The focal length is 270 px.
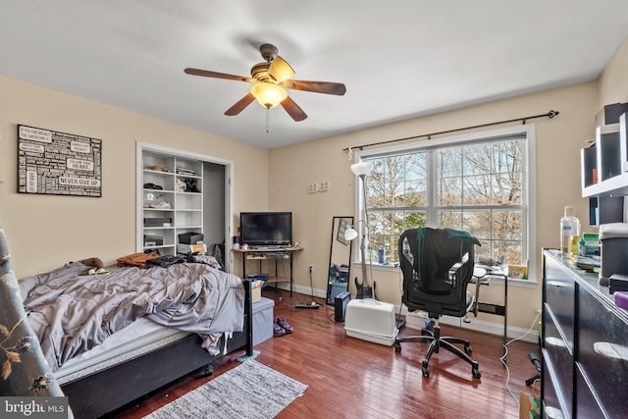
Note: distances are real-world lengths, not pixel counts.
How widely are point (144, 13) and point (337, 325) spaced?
321 centimetres

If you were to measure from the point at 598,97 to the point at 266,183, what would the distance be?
168 inches

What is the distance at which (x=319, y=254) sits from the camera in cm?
427

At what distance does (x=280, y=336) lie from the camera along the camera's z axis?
9.33ft

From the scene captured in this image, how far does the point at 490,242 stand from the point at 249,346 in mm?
2737

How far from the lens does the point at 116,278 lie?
2314mm

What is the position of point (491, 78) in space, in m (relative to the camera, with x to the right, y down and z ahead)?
(1.57, -1.17, 2.41)

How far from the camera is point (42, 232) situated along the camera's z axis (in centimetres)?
257

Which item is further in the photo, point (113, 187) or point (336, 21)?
point (113, 187)

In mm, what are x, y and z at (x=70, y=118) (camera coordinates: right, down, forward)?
(-2461, -921, 2740)

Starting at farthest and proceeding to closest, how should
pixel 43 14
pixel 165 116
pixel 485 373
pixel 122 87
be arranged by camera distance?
pixel 165 116
pixel 122 87
pixel 485 373
pixel 43 14

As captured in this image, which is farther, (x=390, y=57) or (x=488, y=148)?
(x=488, y=148)

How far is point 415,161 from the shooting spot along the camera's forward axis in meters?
3.50

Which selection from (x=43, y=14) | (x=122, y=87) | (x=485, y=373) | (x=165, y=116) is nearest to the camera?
(x=43, y=14)

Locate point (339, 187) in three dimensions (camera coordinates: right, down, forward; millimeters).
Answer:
(374, -323, 4059)

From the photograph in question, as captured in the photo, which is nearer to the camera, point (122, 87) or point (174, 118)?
point (122, 87)

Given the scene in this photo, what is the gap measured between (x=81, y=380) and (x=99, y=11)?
215 centimetres

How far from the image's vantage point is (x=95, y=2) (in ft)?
5.17

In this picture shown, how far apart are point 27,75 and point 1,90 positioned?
259mm

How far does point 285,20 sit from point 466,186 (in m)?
2.60

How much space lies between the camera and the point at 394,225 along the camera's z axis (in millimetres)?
3650

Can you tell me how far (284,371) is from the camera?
2.20m

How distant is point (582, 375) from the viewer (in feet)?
2.88
